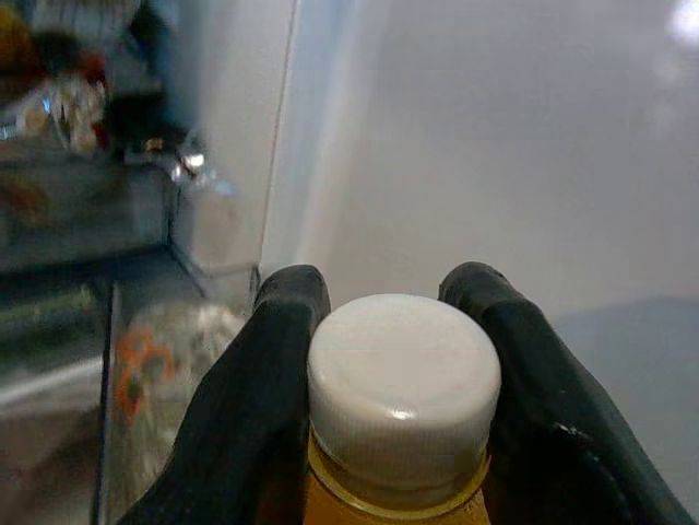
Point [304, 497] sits 6.2 cm from the camera.
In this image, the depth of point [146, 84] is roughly 36.6 cm.
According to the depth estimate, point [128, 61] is 35.4 cm from the camera.
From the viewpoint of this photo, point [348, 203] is 24.8 cm away.
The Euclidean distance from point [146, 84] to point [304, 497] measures 38.6 cm.
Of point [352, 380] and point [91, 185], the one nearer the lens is point [352, 380].
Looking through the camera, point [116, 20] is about 34.0 cm away.
